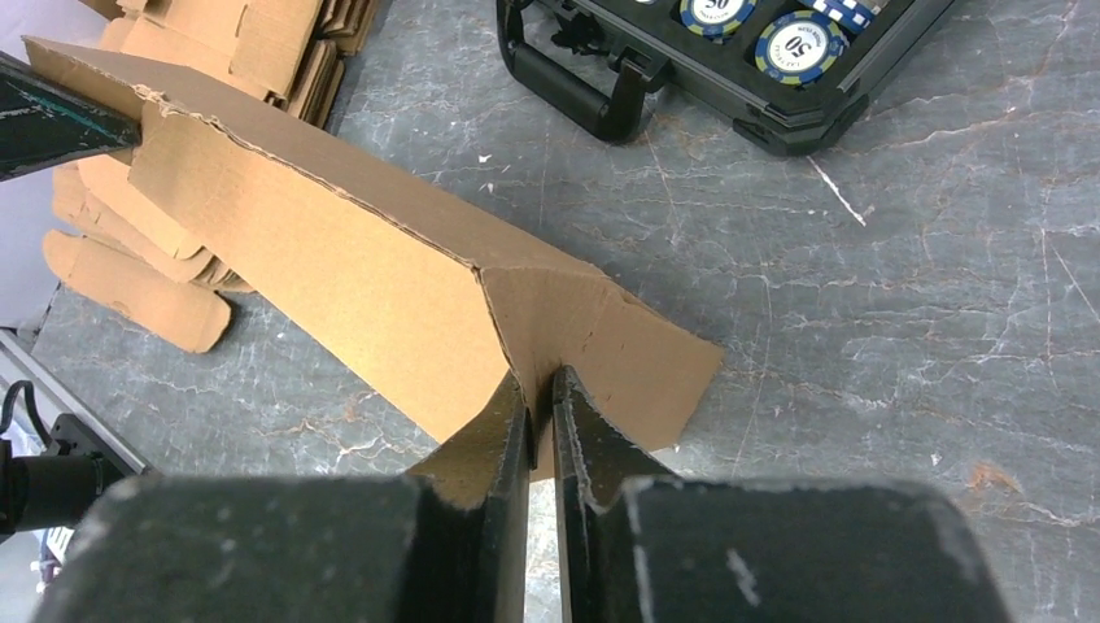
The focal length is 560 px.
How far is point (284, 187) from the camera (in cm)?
20.3
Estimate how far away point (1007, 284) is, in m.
0.266
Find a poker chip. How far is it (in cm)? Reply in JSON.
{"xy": [803, 42], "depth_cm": 27.8}
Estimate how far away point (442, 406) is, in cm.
17.0
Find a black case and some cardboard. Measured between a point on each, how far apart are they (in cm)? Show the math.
Black case: at (791, 120), depth ≈ 26.9 cm
Cardboard: at (177, 310), depth ≈ 52.3 cm
Difference in the image plane ≈ 47.5 cm
Depth difference = 52.3 − 26.9 = 25.4 cm
Straight-line distance = √(difference in the image plane² + depth difference²) = √(47.5² + 25.4²) = 53.9 cm
